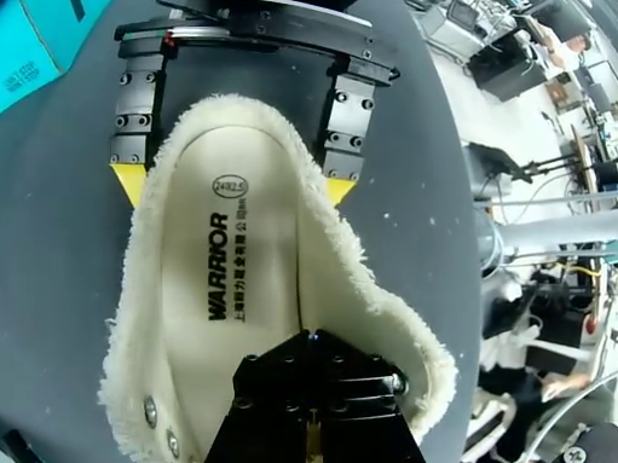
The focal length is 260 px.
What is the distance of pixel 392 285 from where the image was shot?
0.168 metres

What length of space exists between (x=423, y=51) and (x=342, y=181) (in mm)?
251

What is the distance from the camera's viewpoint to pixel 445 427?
0.176 meters

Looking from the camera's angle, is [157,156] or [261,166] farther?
[261,166]

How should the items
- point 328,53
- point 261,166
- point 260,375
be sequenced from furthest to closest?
point 261,166
point 328,53
point 260,375

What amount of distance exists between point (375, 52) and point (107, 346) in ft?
0.700

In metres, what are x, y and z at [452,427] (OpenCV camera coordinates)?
(0.154, 0.208, 0.180)

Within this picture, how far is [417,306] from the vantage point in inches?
6.85

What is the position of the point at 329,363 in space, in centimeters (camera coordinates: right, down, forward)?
(0.7, 4.4, 7.7)

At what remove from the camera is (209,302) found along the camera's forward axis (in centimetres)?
10.7

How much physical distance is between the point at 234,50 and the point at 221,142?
0.337 ft

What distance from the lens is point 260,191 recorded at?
11.9 centimetres

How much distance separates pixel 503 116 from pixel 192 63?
7.986 feet

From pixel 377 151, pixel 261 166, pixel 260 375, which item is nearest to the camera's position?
pixel 260 375

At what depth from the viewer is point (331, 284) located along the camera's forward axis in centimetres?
9.6

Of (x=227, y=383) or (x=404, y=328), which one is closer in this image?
(x=404, y=328)

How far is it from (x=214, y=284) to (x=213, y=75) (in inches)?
5.52

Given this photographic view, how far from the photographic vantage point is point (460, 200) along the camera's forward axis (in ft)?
0.667

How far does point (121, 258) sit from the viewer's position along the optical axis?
11.8cm

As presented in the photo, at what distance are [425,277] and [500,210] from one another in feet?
4.375

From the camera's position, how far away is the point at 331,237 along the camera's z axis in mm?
93

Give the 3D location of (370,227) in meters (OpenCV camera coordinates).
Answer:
(0.041, -0.003, 0.167)

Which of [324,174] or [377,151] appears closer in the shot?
[324,174]
